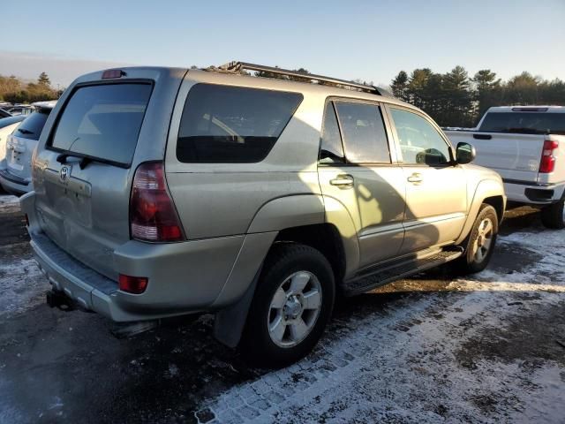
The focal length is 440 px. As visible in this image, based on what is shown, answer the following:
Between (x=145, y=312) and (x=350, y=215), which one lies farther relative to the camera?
(x=350, y=215)

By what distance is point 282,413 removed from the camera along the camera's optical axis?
2.49 meters

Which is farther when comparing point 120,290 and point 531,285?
point 531,285

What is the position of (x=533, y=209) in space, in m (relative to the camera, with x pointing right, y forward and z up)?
(5.37, 9.34, 0.05)

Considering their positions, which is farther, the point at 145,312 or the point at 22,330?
the point at 22,330

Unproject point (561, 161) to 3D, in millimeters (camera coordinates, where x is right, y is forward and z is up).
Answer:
(4245, 6637, 771)

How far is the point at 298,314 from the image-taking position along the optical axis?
2.96m

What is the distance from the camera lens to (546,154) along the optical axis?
21.0 feet

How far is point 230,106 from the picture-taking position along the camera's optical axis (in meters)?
2.55

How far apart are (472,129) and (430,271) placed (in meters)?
4.31

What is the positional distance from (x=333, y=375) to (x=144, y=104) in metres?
2.05

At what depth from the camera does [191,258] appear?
7.58 ft

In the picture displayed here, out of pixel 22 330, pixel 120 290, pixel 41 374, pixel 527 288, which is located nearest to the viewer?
pixel 120 290

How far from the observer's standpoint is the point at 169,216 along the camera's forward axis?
87.5 inches

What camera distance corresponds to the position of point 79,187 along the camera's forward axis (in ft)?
8.38

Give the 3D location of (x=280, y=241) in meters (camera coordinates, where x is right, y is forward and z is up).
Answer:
(-0.01, 2.84, -0.19)

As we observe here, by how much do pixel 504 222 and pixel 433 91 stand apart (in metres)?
41.3

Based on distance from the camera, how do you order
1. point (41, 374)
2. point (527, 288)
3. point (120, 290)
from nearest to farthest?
1. point (120, 290)
2. point (41, 374)
3. point (527, 288)

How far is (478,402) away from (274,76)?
2460 mm

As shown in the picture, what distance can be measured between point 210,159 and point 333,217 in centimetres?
99

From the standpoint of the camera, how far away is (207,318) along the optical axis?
3.62 m

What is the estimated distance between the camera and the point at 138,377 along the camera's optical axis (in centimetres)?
277

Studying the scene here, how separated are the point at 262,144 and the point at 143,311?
1.17 meters
